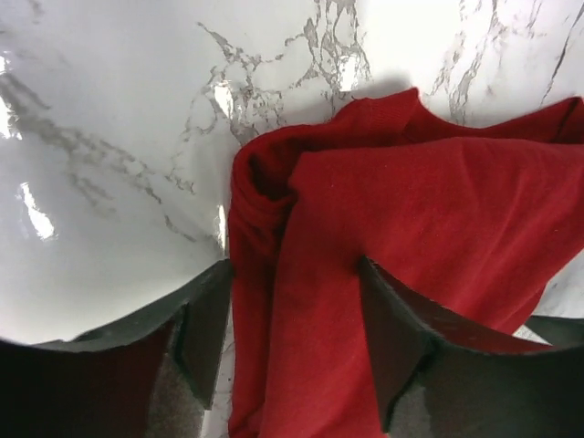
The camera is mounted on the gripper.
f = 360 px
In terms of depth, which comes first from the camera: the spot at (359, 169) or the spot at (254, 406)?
the spot at (359, 169)

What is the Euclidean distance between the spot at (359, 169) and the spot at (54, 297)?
roughly 120 millimeters

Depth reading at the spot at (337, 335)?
roughly 155 millimeters

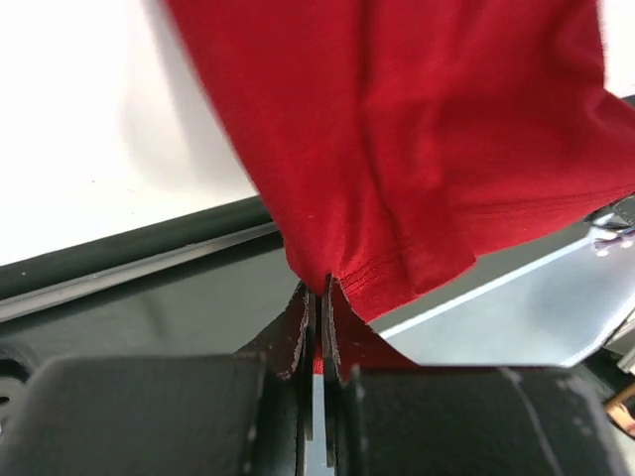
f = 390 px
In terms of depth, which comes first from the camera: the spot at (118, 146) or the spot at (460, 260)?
the spot at (118, 146)

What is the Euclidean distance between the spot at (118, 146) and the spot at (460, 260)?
roughly 144 millimeters

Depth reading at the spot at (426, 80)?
roughly 166 millimeters

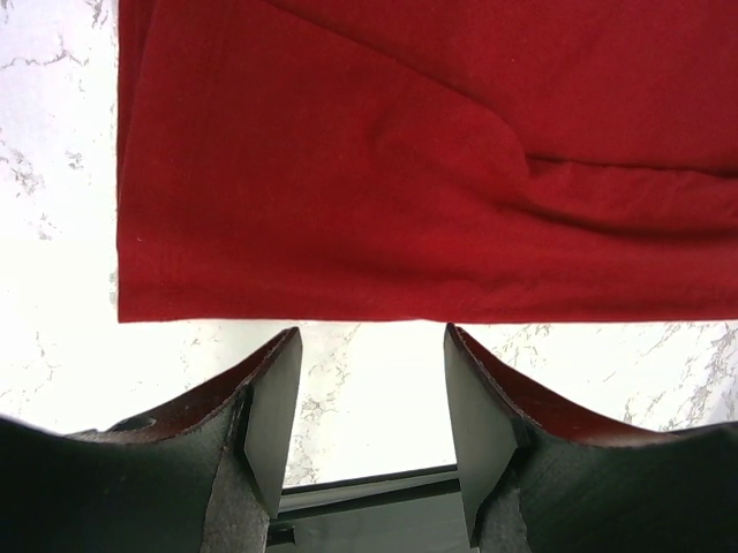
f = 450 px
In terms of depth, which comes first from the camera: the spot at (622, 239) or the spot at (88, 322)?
the spot at (88, 322)

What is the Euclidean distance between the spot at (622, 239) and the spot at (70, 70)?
roughly 303 millimeters

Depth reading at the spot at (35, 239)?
roughly 184 millimeters

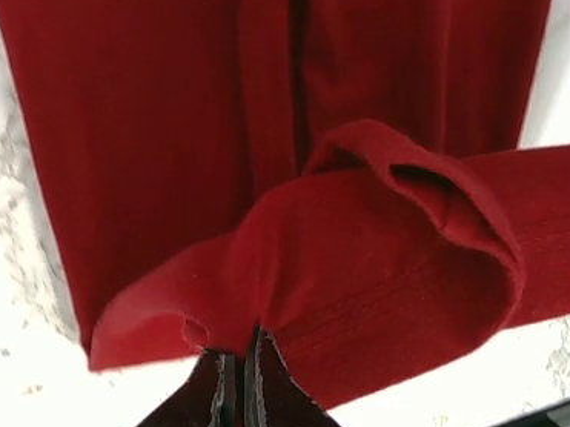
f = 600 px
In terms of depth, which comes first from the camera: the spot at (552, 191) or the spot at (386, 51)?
the spot at (552, 191)

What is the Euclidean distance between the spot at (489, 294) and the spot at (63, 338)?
roughly 186 millimeters

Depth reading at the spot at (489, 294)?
roughly 149 millimeters

